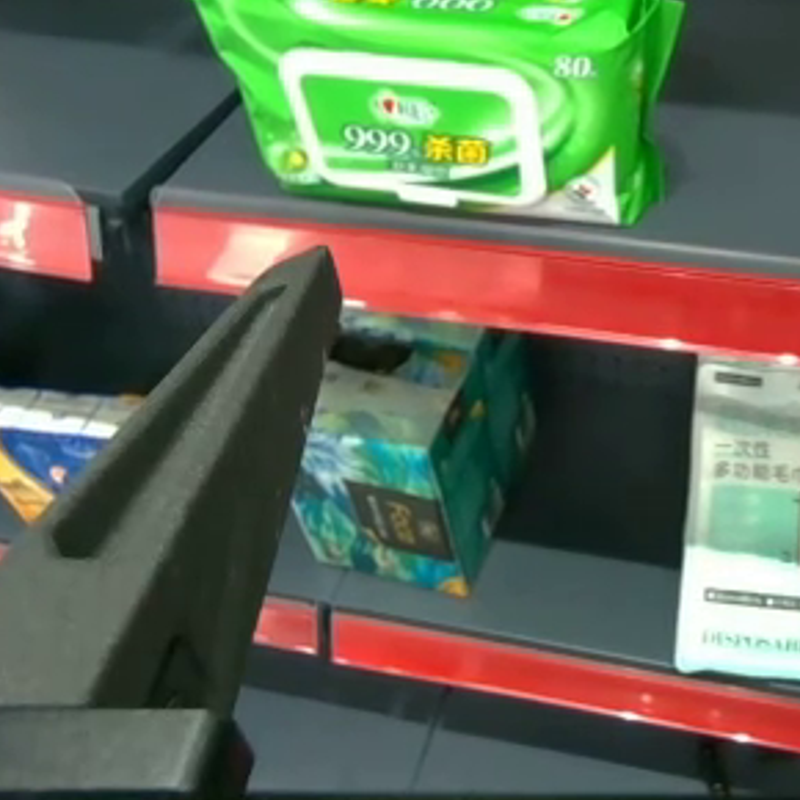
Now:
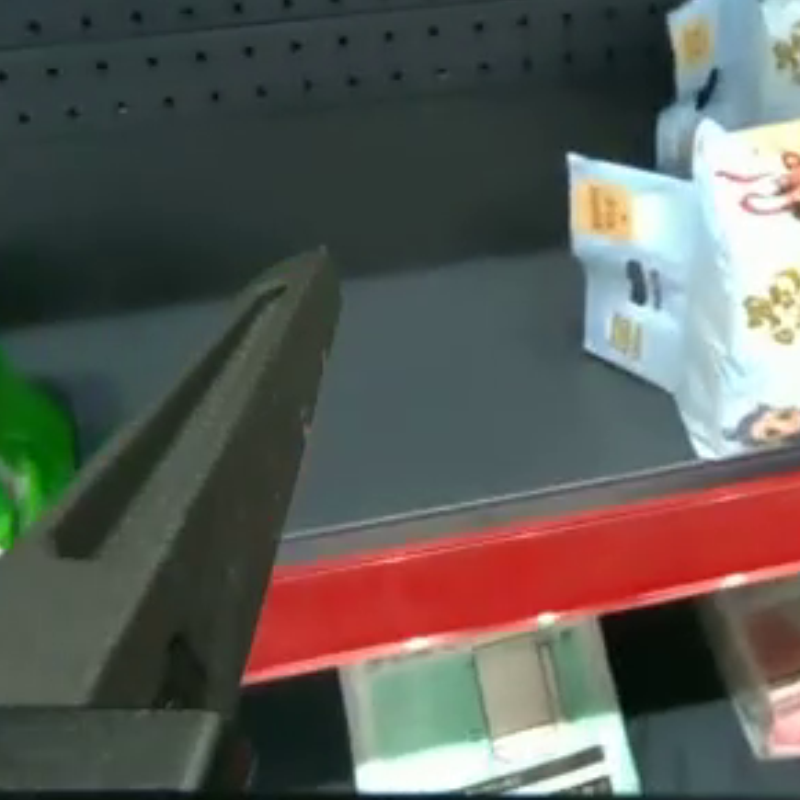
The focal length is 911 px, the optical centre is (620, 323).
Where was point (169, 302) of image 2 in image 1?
[715, 105]
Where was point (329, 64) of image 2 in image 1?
out of view
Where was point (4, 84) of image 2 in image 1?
out of view
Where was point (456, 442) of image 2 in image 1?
out of view
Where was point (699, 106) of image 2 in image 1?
out of view
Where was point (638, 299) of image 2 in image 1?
out of view
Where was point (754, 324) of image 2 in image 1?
out of view
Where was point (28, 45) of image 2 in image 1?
out of view
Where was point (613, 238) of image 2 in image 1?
out of view
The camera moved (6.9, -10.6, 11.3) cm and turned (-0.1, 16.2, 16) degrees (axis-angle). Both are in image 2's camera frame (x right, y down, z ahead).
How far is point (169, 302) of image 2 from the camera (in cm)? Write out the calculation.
Match in image 1: (715, 105)
Lens distortion: small
Corrected for the turn = (715, 105) rotated by (0.1, -16.2, -16) degrees = (393, 117)
Disparity in x = 393 - 169 = 224 px
Pixels from centre = 393 - 620 = -227 px
Depth = (focal length * move right - pixels from centre * move ahead) / disparity = (911 * 6.9 - (-227) * 11.3) / 224 = (6285.9 - (-2565.1)) / 224 = 8851 / 224 = 39.5 cm
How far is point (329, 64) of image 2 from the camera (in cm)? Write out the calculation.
Match in image 1: out of view, so can't triangulate
Depth by eye: about 49.8 cm
